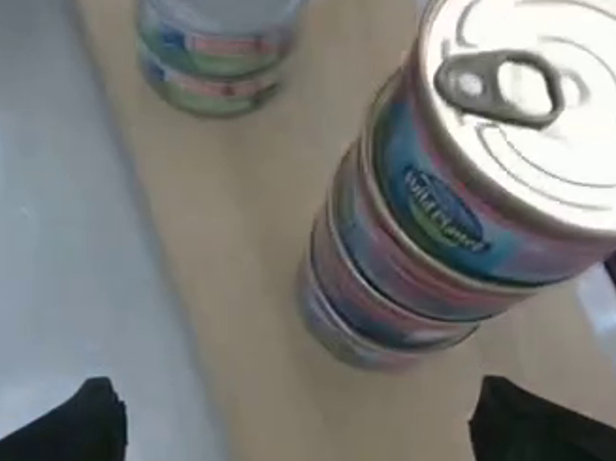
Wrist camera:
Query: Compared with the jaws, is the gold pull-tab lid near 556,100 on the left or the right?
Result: The gold pull-tab lid near 556,100? right.
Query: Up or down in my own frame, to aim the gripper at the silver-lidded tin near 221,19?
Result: Go up.
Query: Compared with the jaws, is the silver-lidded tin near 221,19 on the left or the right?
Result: The silver-lidded tin near 221,19? left.
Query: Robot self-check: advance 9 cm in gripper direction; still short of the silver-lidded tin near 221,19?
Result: Yes.
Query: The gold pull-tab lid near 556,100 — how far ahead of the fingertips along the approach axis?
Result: Still 5.9 cm.
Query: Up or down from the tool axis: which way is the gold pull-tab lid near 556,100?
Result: Move up.
